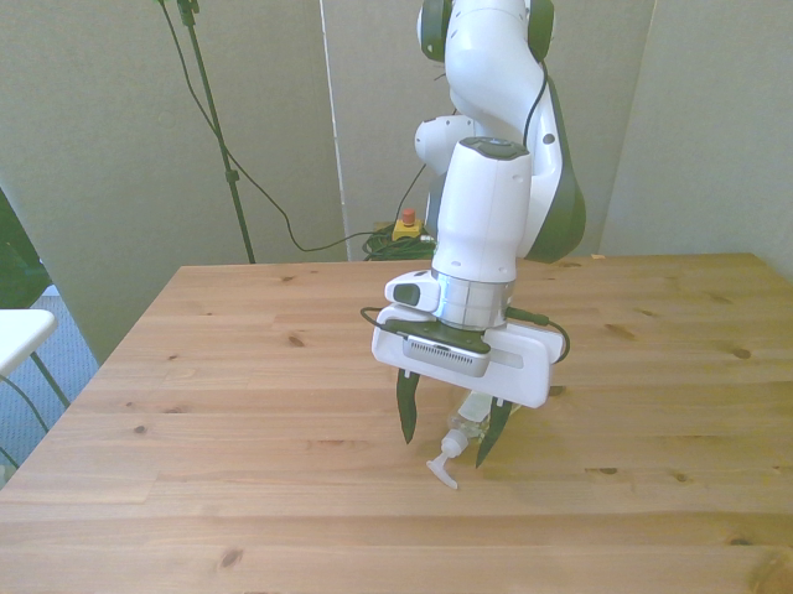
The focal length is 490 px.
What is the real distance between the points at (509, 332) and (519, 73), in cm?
32.9
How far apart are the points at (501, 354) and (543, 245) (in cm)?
13.6
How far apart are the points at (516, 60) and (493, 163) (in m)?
0.240
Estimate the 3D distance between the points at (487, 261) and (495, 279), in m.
0.019
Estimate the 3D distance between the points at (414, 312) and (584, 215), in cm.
21.9
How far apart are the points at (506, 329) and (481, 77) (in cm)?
33.0
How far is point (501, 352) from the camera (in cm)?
49.8
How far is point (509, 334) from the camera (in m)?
0.488
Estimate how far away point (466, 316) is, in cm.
47.8
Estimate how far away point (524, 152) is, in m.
0.454
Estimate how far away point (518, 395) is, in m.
0.498
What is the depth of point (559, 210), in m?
0.527
